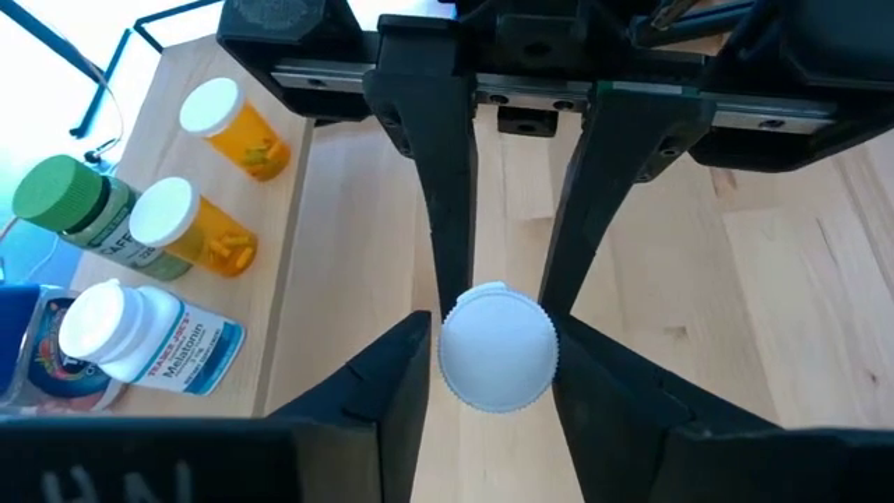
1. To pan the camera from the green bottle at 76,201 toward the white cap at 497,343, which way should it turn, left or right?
right
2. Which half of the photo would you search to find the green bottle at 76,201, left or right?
left
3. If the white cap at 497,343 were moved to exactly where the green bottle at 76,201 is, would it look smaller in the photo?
yes
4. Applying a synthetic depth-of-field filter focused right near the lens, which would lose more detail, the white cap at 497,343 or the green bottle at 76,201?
the green bottle
